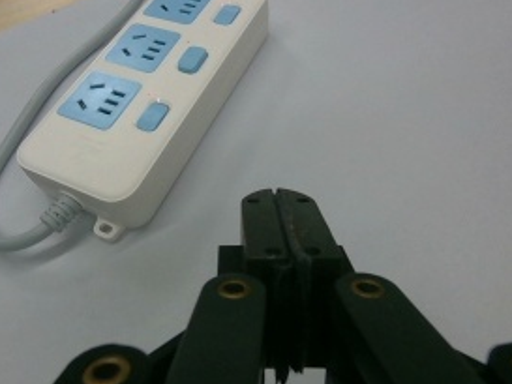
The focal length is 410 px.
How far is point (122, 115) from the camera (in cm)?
20.5
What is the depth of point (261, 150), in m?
0.22
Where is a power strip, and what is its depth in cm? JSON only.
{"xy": [105, 152], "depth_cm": 19.3}
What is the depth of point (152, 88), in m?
0.21
